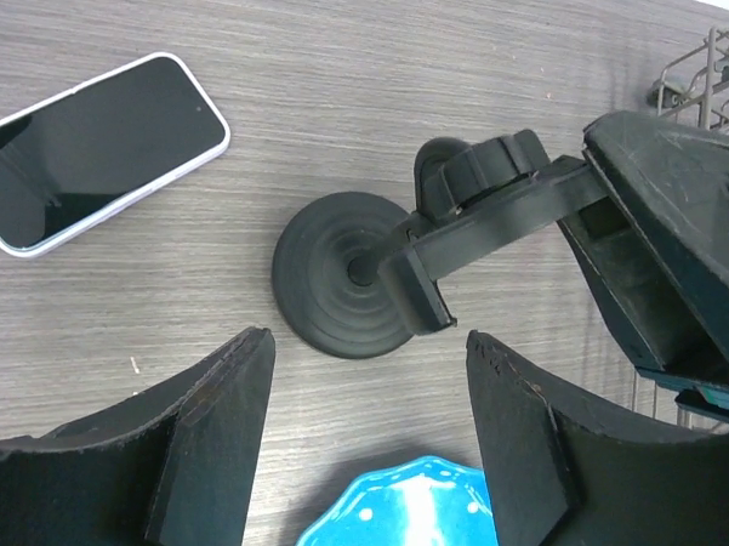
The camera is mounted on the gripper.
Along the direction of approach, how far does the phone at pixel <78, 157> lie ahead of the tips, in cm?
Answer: Roughly 16.0 cm.
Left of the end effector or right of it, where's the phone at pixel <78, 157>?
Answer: Left, that's it.
